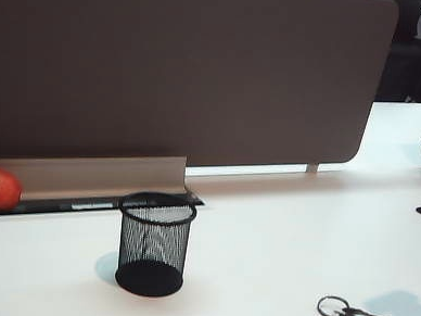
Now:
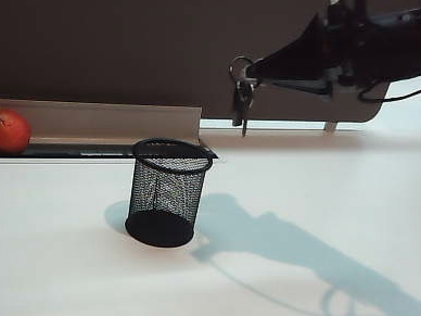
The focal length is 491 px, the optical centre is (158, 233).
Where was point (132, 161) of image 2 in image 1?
[121, 214]
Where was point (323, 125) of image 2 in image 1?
[305, 167]
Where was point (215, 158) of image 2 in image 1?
[201, 205]
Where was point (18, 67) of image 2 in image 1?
[8, 128]
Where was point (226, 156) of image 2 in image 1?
[212, 203]
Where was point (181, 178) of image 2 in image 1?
[167, 230]
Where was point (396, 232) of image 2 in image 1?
[381, 270]
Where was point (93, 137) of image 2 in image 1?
[83, 190]
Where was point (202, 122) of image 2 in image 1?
[188, 170]
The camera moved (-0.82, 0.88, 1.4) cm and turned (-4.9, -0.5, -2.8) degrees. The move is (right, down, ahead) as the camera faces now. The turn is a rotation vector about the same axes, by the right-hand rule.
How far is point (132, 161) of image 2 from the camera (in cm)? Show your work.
In image 1: (121, 214)
Lens distortion: small
Without the rotation = (121, 214) rotated by (4.9, 0.5, 2.8) degrees = (127, 170)
Shift in y = 170 − 161 = 9 px, too small to triangulate
Depth ≈ 75.6 cm
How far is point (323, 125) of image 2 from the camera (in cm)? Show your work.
In image 1: (305, 167)
Lens distortion: small
Without the rotation = (305, 167) rotated by (4.9, 0.5, 2.8) degrees = (316, 131)
Shift in x = 316 − 323 = -7 px, too small to triangulate
Depth ≈ 102.9 cm
